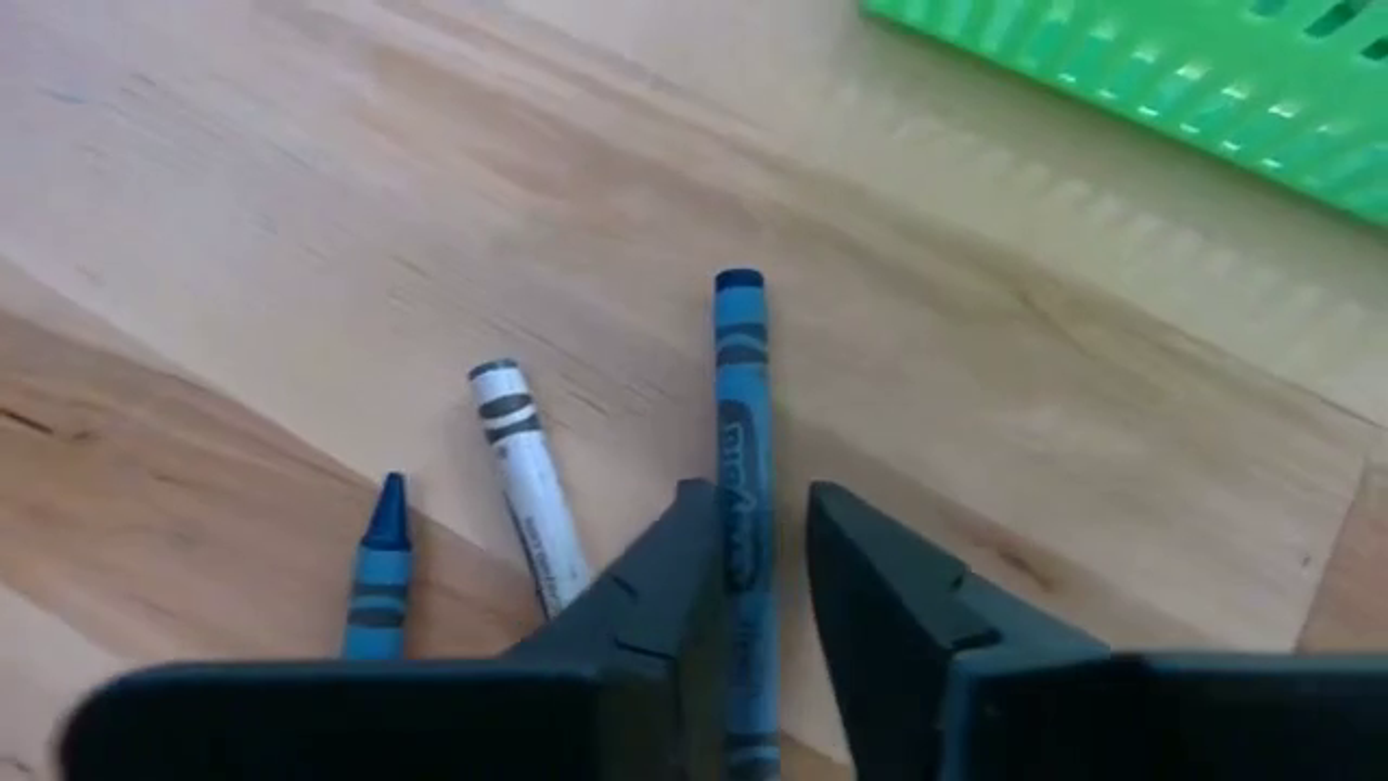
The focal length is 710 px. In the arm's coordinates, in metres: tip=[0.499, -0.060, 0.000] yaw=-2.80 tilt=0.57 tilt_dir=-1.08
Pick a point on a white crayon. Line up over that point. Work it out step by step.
White crayon: pixel (521, 478)
Going straight down, the gripper lands at: (776, 509)
Error right in the picture ≈ -0.039 m
Error up in the picture ≈ 0.004 m
Picture right, in the arm's axes = (cos(yaw), sin(yaw)) = (cos(-2.80), sin(-2.80)) = (-0.942, -0.335)
Picture up, in the arm's axes = (-sin(yaw), cos(yaw)) = (0.335, -0.942)
Move = error right · picture right + error up · picture up = -0.039 · (-0.942, -0.335) + 0.004 · (0.335, -0.942) = (0.038, 0.009) m
Goal = tip + move = (0.499, -0.060) + (0.038, 0.009) = (0.537, -0.051) m
Length of the move = √(0.038² + 0.009²) = 0.039 m
Lined up before moving (within 0.02 m)? 0.039 ≥ 0.02, so no
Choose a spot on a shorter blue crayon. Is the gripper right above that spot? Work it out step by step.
Shorter blue crayon: pixel (382, 569)
Going straight down, the gripper lands at: (776, 509)
Error right in the picture ≈ -0.060 m
Error up in the picture ≈ -0.010 m
Picture right, in the arm's axes = (cos(yaw), sin(yaw)) = (cos(-2.80), sin(-2.80)) = (-0.942, -0.335)
Picture up, in the arm's axes = (-sin(yaw), cos(yaw)) = (0.335, -0.942)
Move = error right · picture right + error up · picture up = -0.060 · (-0.942, -0.335) + (-0.010) · (0.335, -0.942) = (0.053, 0.030) m
Goal = tip + move = (0.499, -0.060) + (0.053, 0.030) = (0.552, -0.030) m
Length of the move = √(0.053² + 0.030²) = 0.061 m
Lined up (within 0.02 m)? 0.061 ≥ 0.02, so no
